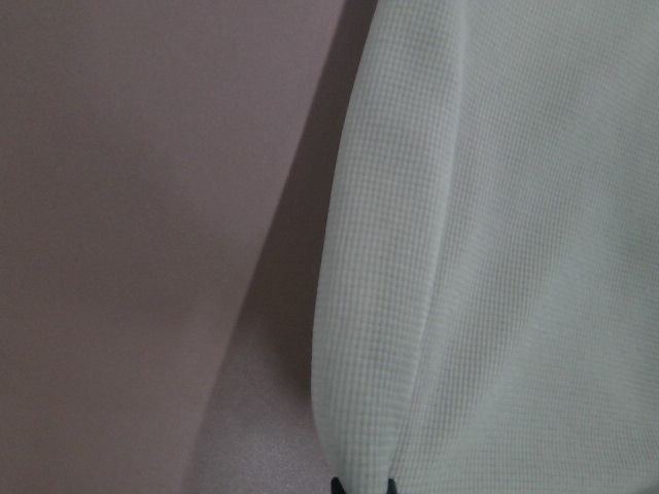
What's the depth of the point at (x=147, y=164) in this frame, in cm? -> 16.5 cm
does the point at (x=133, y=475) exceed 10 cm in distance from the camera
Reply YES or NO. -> YES
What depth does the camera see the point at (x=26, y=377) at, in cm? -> 15.9 cm
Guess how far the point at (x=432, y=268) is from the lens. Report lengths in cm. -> 16.0 cm
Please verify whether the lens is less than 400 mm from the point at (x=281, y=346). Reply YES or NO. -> YES
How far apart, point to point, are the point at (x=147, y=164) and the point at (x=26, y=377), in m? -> 0.082 m
